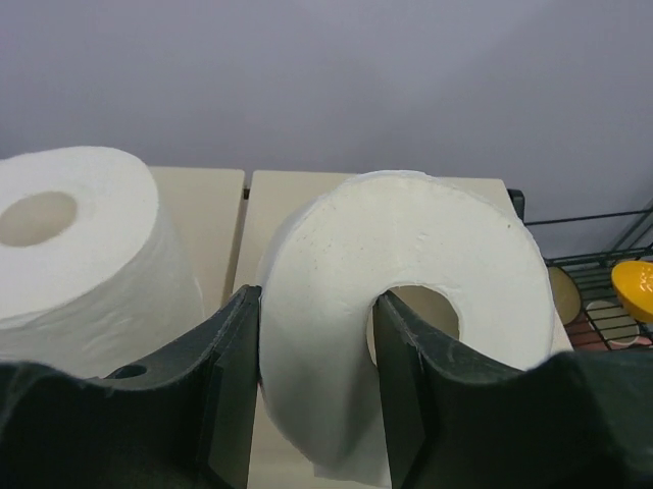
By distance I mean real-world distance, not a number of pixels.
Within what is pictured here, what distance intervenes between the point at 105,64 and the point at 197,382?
0.471 m

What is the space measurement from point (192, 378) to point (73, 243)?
137 mm

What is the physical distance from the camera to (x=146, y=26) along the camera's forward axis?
40.4 cm

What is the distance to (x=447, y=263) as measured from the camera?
0.136 meters

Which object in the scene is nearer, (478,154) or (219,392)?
(219,392)

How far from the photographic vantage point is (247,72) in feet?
1.500

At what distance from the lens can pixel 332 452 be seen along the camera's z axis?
0.445ft

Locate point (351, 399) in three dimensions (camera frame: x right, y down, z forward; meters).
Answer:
(0.008, 0.052, 0.134)

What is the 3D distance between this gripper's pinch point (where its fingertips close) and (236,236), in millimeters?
178

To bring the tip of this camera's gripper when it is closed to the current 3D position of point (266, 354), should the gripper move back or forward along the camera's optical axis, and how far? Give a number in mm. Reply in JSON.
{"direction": "back", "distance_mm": 19}

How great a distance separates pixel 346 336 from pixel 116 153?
0.537ft

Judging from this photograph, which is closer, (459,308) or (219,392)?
(219,392)

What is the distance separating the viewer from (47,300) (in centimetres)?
15.1

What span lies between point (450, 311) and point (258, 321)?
68 millimetres

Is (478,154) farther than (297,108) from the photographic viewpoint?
Yes

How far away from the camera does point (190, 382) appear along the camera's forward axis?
6.6cm

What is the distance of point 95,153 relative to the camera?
0.695ft

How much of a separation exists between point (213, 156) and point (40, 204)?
0.359 m

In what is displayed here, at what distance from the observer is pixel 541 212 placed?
0.746 metres

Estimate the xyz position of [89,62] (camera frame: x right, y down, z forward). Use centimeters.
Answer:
(-25.3, -19.6, 42.1)

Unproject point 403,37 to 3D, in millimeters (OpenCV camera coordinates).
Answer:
(87, -241, 456)

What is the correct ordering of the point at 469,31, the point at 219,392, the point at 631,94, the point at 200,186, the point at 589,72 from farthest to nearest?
1. the point at 631,94
2. the point at 589,72
3. the point at 469,31
4. the point at 200,186
5. the point at 219,392

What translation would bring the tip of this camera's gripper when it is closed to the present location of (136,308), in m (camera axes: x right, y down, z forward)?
(-0.083, 0.010, 0.031)

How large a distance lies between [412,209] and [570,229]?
0.817m

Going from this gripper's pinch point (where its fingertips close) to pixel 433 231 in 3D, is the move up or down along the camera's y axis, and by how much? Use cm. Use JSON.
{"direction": "up", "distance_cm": 2.3}

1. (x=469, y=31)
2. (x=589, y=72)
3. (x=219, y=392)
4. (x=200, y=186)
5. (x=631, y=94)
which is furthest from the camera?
(x=631, y=94)

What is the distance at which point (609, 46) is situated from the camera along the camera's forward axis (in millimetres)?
508
